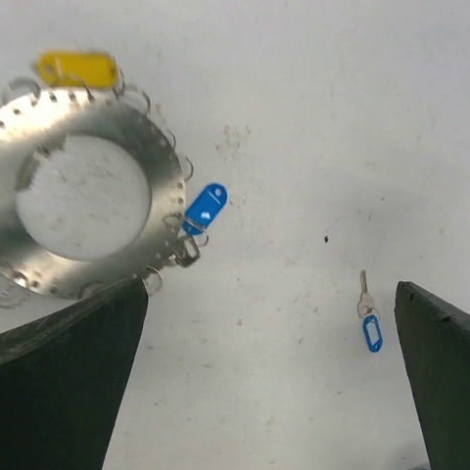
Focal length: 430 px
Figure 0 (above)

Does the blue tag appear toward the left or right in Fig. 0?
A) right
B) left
A
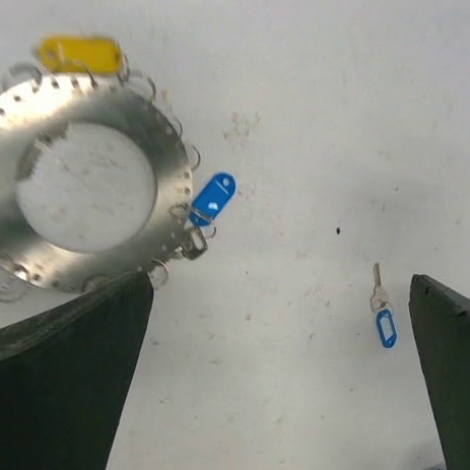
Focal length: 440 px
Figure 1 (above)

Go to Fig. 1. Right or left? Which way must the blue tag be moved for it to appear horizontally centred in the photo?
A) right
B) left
B
